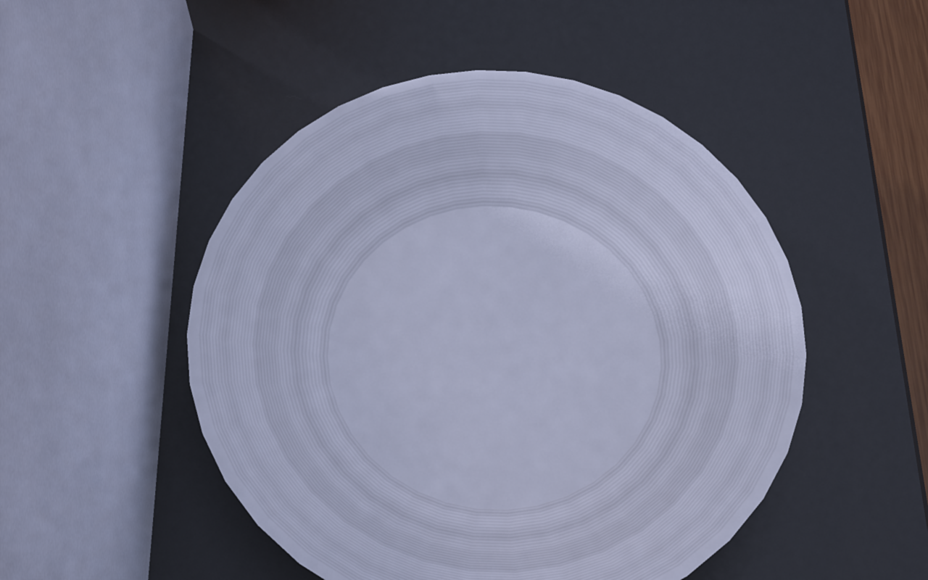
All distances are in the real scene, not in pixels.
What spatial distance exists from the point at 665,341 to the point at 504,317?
0.046 meters

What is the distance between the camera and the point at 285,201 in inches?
14.47

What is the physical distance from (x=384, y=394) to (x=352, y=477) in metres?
0.027

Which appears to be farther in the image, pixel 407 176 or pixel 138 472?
pixel 407 176

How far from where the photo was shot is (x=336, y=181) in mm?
375

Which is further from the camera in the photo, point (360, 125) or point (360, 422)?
point (360, 125)

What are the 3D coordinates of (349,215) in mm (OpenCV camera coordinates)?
(-33, -22, 375)

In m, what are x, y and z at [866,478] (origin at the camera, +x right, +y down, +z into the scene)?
(0.110, 0.051, 0.352)

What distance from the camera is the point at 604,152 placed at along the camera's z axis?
1.248ft

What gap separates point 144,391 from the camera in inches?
13.19

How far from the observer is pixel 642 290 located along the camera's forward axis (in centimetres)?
37.2

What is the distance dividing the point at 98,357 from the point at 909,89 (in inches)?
40.28

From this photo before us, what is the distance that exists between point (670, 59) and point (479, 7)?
0.064 m

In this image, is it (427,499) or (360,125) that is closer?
(427,499)

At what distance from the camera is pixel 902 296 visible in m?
1.072

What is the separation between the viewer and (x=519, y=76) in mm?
383

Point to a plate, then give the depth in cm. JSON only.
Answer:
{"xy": [496, 338], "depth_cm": 36.4}

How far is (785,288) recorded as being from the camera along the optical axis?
353 mm
